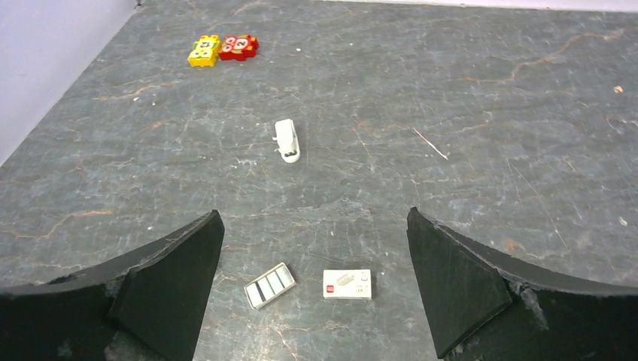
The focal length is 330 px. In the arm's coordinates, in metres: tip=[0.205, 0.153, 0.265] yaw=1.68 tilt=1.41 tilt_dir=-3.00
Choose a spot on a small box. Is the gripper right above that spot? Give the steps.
Small box: pixel (346, 282)
Going straight down, the gripper lands at: (357, 307)
Gap right in the image ~ -0.009 m
Gap up in the image ~ 0.025 m
Image right, in the arm's axes = (cos(yaw), sin(yaw)) = (cos(1.68), sin(1.68)) = (-0.109, 0.994)
Image up, in the arm's axes = (-sin(yaw), cos(yaw)) = (-0.994, -0.109)
Move = gap right * image right + gap up * image up = -0.009 * (-0.109, 0.994) + 0.025 * (-0.994, -0.109) = (-0.024, -0.012) m
Goal = tip + move = (0.205, 0.153) + (-0.024, -0.012) = (0.181, 0.141) m
Distance to move = sqrt((-0.024)**2 + (-0.012)**2) = 0.027 m
Lined up (within 0.02 m)? 0.027 >= 0.02, so no
